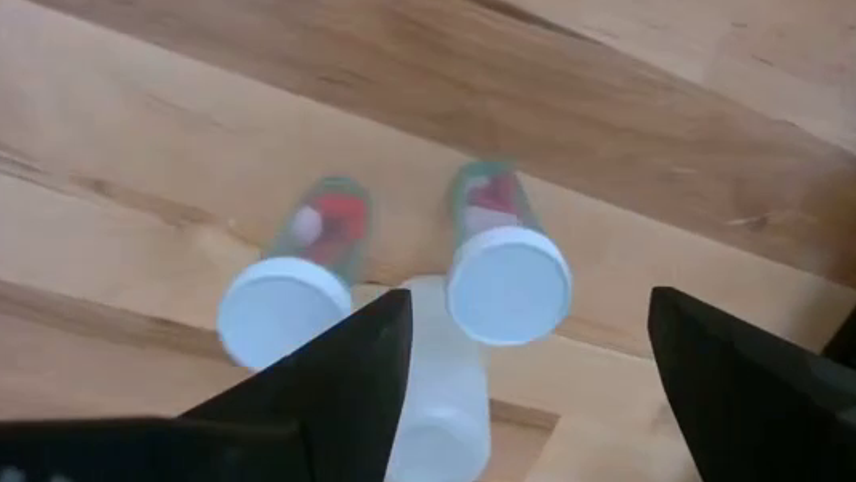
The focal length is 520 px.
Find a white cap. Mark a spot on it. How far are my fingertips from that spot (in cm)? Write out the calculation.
Where the fingertips would meet: at (541, 306), depth ≈ 10.9 cm
White cap: at (284, 301), depth ≈ 10.0 cm
Forward = object depth - fingertip depth = 10.0 - 10.9 = -0.9 cm
Right of the fingertips ≈ -5.1 cm
Down from the fingertips ≈ -0.2 cm
Distance = √(forward² + right² + down²) = √((-0.9)² + (-5.1)² + (-0.2)²) = 5.2 cm
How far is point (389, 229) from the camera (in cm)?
15.8
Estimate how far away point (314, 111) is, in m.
0.14
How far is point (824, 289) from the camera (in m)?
0.17
